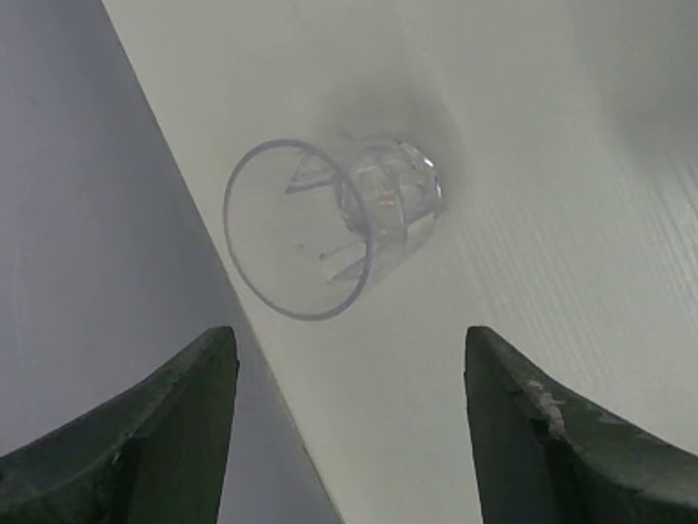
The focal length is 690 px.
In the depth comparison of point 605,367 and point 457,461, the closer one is point 605,367.
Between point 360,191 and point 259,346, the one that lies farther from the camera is point 259,346.
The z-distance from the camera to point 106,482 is 0.07 meters.
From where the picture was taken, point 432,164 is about 0.36 meters away.
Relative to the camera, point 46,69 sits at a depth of 0.48 meters.
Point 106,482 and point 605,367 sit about 0.31 meters from each other.
